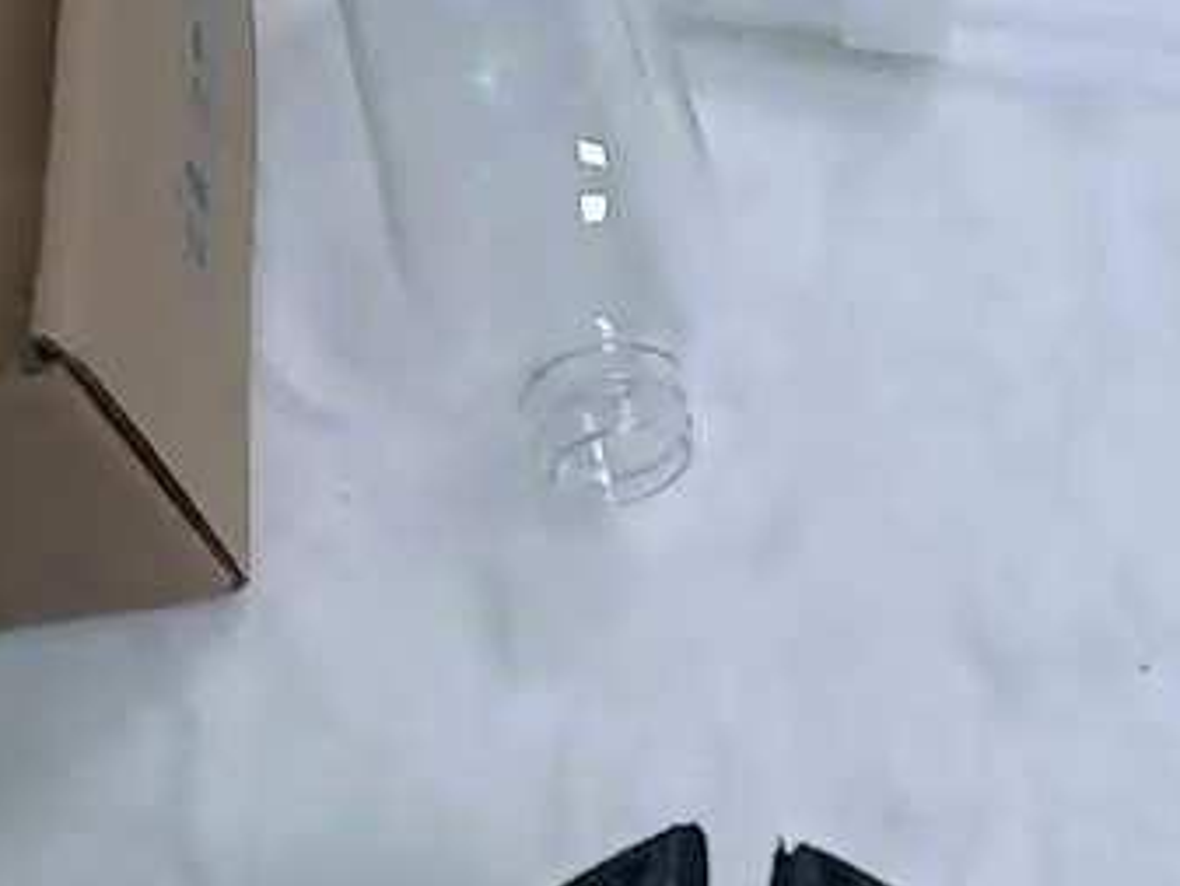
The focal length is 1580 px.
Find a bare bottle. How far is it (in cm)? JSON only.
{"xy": [509, 159], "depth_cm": 26.9}
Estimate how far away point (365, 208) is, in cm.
26.5
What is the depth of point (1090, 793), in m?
0.227
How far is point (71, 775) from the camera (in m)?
0.217
